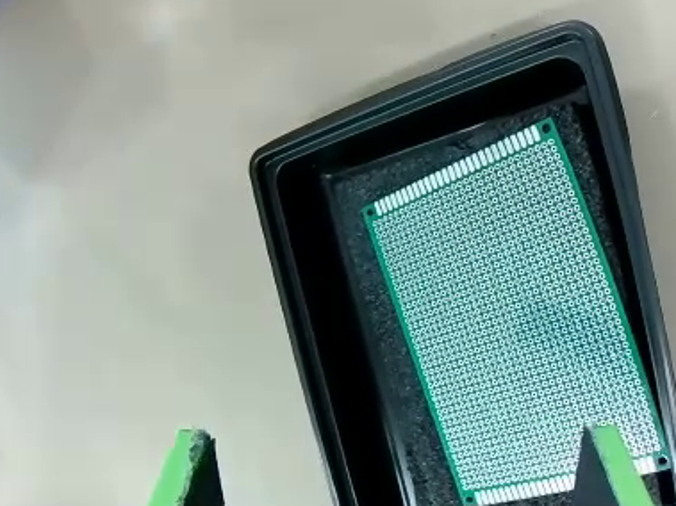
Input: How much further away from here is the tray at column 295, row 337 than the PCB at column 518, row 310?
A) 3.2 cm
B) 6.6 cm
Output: A
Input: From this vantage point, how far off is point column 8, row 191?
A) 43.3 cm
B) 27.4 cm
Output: A
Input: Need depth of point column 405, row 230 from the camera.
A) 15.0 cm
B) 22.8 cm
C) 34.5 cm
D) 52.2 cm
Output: B
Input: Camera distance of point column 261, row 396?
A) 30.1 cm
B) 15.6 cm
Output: A
